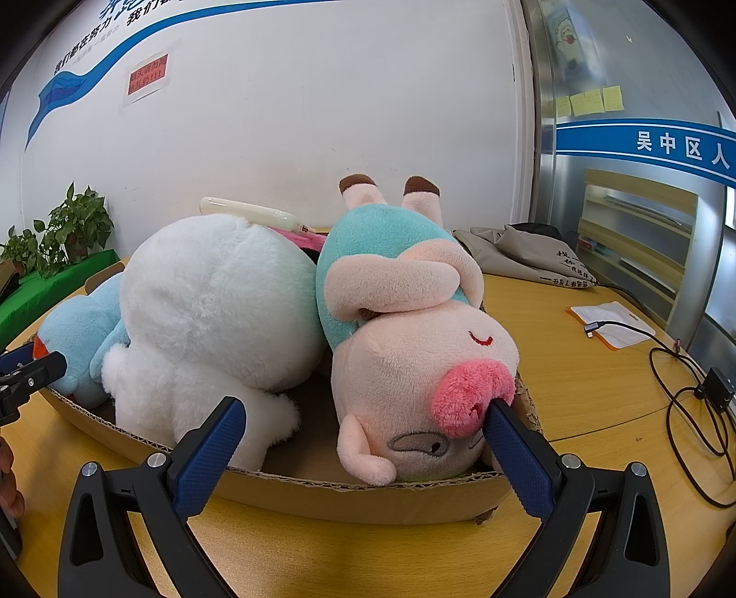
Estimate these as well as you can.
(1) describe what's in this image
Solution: A two-jawed gripper is held over a cardboard box of plush toys, including a pig and a fluffy white one, on a wooden table in an office-like room.
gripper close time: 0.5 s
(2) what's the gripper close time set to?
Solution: The gripper close time is 0.5 s.
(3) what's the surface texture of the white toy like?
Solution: It's soft and fluffy, like short fur.
(4) Does the shallow cardboard box located at x=368, y=499 appear closer to the camera than the grey cloth bag located at x=529, y=253 in this picture? Answer yes or no.
Solution: yes
